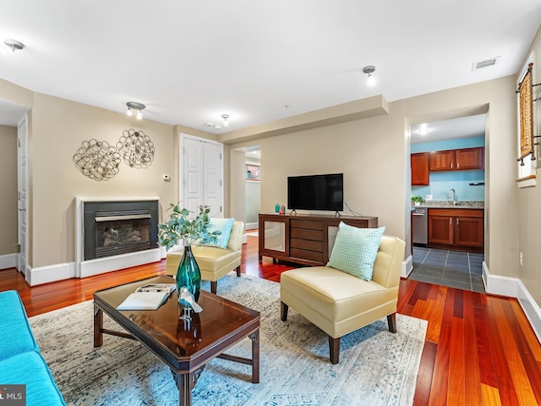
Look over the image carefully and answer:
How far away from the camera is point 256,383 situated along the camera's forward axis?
1.50m

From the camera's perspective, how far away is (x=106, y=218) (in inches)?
145

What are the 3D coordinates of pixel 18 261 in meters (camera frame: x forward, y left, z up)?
(3.81, 3.82, -0.89)

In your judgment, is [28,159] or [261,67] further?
[28,159]

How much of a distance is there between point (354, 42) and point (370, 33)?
146 millimetres

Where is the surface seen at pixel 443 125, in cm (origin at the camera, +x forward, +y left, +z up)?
(460, -303, 135)

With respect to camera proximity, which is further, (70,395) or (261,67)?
(261,67)

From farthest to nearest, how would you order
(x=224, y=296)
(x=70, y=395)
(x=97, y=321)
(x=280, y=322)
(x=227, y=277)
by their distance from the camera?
1. (x=227, y=277)
2. (x=224, y=296)
3. (x=280, y=322)
4. (x=97, y=321)
5. (x=70, y=395)

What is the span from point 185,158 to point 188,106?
1.32 meters

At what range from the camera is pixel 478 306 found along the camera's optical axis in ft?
8.59

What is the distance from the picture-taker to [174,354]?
115 cm

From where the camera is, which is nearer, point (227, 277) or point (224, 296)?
point (224, 296)

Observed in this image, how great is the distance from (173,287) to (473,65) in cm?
347

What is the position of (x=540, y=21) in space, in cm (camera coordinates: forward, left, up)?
(199, -203, 137)

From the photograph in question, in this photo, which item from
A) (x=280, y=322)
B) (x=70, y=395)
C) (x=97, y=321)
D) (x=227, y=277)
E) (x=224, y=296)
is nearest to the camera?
(x=70, y=395)

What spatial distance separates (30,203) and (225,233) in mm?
2507

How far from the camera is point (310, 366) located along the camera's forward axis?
5.47 ft

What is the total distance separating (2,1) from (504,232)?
4850mm

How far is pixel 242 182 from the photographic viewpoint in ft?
20.0

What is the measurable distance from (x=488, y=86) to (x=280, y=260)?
3.46 metres

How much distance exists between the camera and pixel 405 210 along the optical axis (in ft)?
11.6

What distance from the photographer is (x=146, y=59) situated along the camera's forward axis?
7.97ft

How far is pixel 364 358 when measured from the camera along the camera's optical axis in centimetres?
175
